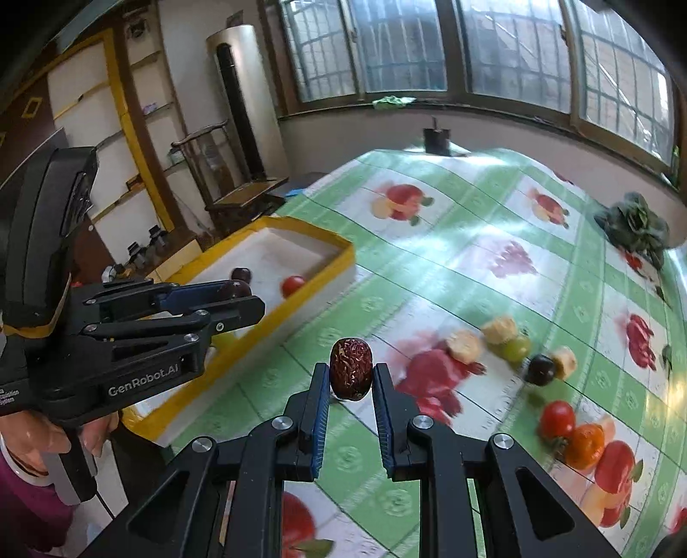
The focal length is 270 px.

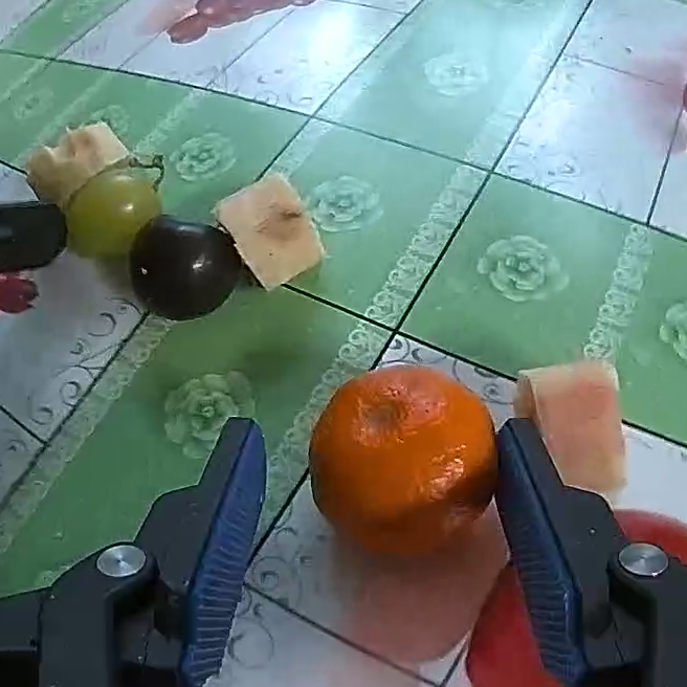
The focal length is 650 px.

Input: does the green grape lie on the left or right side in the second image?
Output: left
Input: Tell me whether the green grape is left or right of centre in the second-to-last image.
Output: right
